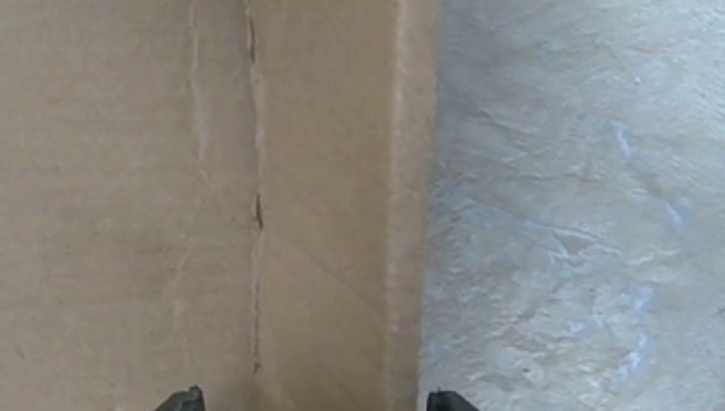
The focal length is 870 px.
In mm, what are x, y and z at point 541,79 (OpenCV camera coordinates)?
(33, -23, 164)

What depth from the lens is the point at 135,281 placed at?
6.28 inches

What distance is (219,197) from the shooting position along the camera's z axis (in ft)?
0.522

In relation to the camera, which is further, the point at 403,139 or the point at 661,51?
the point at 661,51

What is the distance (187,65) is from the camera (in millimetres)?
155

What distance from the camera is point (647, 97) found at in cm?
16.6

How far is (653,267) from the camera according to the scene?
0.172 m

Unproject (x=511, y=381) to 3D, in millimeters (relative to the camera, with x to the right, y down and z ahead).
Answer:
(29, 35, 173)

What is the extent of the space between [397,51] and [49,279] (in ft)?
0.287

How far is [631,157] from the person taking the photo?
6.61 inches

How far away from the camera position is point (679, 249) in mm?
171

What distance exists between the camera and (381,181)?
109 millimetres

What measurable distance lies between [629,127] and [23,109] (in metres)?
0.112

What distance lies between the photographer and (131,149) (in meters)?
0.156

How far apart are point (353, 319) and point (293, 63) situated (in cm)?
4.3

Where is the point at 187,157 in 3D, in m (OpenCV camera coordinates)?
(-0.032, -0.009, 0.158)

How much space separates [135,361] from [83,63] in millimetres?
56

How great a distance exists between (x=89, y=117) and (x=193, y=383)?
5.3 cm

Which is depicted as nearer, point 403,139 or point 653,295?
point 403,139

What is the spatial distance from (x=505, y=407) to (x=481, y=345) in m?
0.014
